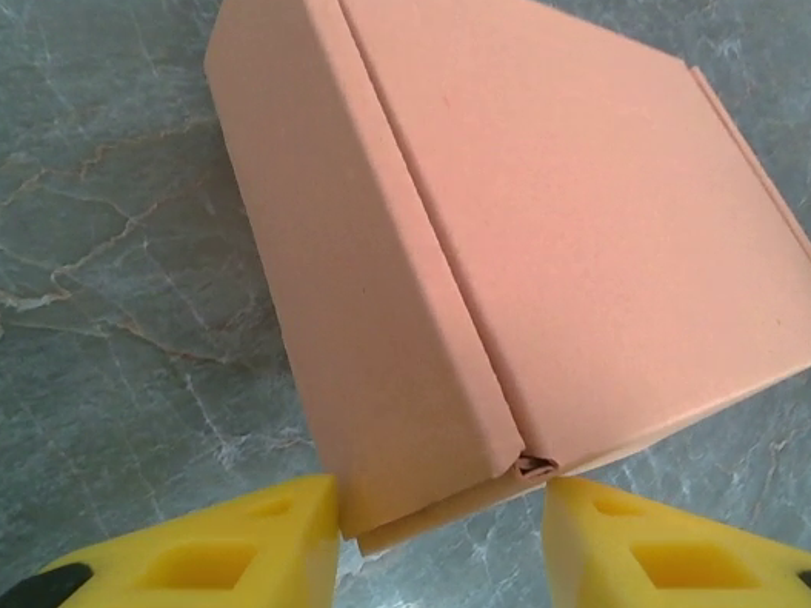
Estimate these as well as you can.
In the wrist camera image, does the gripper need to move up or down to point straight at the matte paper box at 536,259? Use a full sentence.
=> Aiming the end effector at the matte paper box at 536,259 requires, in the camera image, a move up.
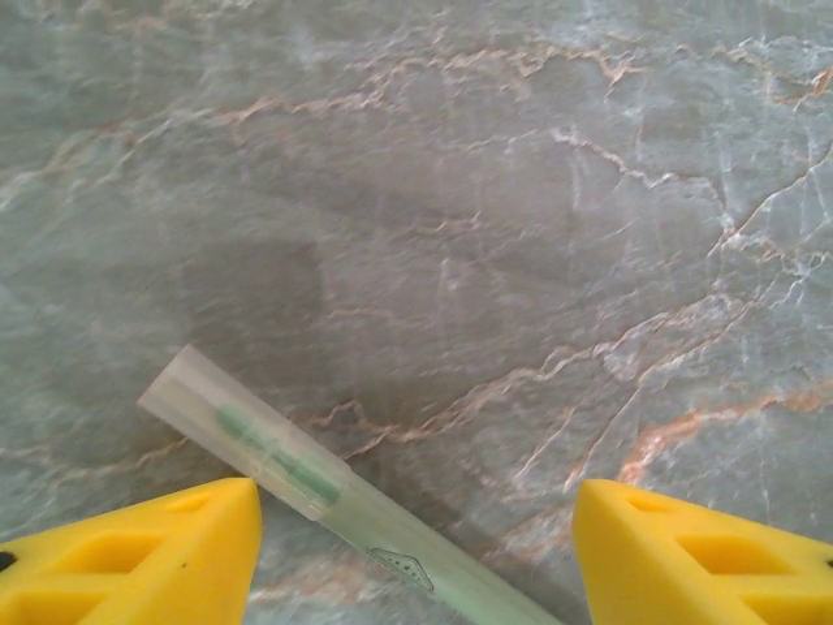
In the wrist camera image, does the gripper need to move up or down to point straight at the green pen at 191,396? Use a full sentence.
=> Aiming the end effector at the green pen at 191,396 requires, in the camera image, a move up.
